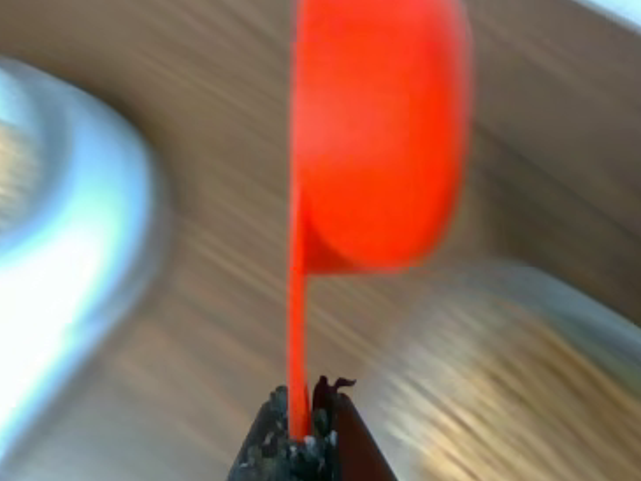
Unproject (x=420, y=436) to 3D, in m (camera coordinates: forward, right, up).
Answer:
(0.228, 0.040, -0.078)

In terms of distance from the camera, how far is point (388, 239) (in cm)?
9.6

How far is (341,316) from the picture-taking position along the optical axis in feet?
0.965

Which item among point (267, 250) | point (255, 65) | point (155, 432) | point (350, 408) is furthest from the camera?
point (255, 65)

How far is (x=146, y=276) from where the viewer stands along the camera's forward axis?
0.291m

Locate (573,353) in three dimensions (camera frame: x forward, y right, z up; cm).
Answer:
(24.3, 10.5, -4.7)

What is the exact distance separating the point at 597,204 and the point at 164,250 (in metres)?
0.240

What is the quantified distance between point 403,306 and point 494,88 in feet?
0.475

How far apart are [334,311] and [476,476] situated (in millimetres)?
103

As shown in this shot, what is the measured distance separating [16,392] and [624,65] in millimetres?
388

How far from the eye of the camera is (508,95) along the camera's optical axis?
0.342 meters

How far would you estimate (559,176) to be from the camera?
329 millimetres

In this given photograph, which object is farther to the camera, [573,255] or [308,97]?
[573,255]

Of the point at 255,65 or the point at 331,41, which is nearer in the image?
the point at 331,41

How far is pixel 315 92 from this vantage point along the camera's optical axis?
0.291 feet

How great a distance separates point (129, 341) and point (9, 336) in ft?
0.179

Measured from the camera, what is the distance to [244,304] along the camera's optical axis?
0.291 meters

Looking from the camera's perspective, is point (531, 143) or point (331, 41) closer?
point (331, 41)

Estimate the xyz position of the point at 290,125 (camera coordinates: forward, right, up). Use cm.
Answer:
(32.4, -1.7, 6.5)

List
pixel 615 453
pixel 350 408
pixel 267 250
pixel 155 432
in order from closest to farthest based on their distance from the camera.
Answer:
pixel 350 408 → pixel 615 453 → pixel 155 432 → pixel 267 250

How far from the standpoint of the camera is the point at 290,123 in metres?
0.325

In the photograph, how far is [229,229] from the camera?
0.302 meters

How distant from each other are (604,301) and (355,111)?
26.9 centimetres
